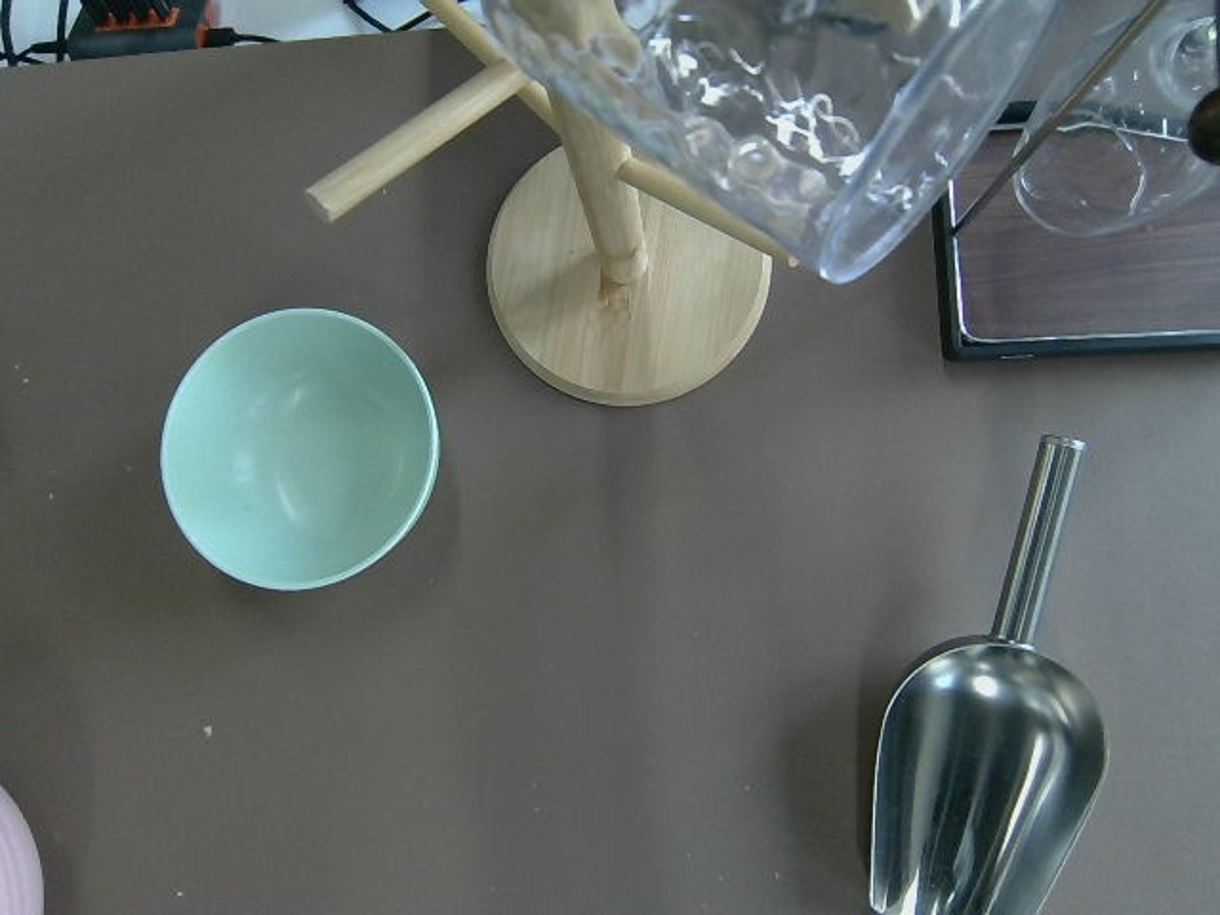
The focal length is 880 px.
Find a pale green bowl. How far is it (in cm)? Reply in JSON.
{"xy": [300, 448], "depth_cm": 46.1}
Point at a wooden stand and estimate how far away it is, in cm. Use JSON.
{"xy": [630, 277], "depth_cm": 45.2}
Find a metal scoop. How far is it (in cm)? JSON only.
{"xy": [982, 763], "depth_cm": 40.7}
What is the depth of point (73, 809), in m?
0.459
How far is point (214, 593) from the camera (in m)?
0.468
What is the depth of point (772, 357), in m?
0.461
